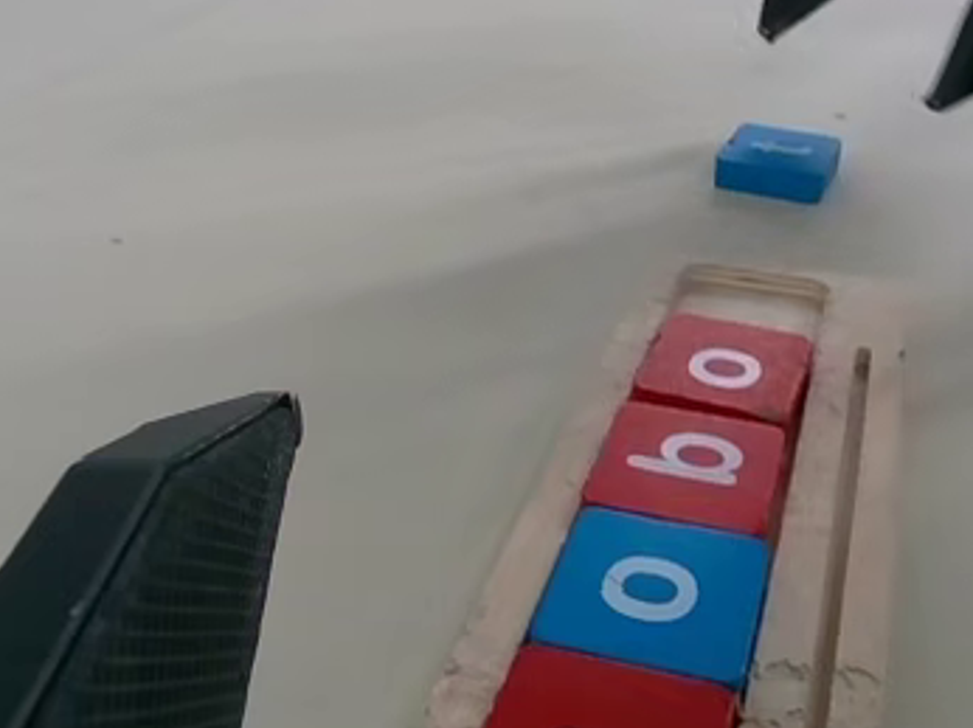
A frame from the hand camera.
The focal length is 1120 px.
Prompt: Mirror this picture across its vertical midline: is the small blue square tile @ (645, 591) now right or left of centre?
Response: left

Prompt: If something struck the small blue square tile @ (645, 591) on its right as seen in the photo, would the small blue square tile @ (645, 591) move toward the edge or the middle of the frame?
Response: the middle

